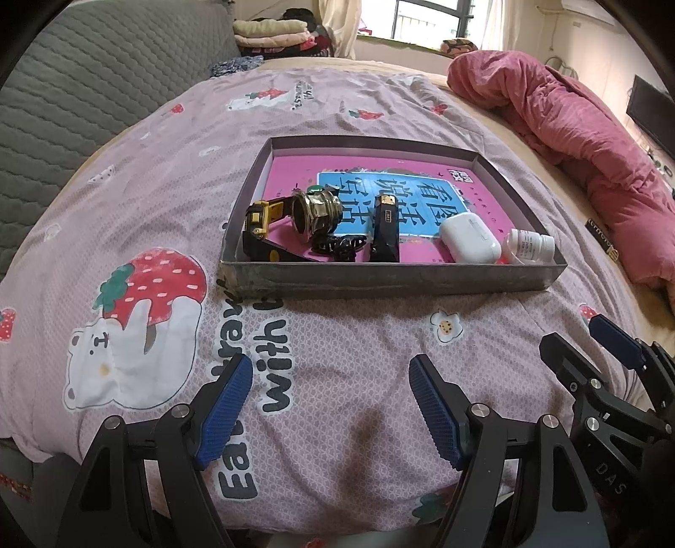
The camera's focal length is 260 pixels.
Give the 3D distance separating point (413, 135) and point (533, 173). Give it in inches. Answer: 11.0 in
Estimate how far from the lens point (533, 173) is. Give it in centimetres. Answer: 39.1 cm
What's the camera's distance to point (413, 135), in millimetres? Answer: 395 mm
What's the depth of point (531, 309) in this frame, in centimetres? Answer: 19.3 cm
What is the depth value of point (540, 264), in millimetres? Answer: 183 mm
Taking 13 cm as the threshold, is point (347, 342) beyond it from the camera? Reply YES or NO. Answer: YES
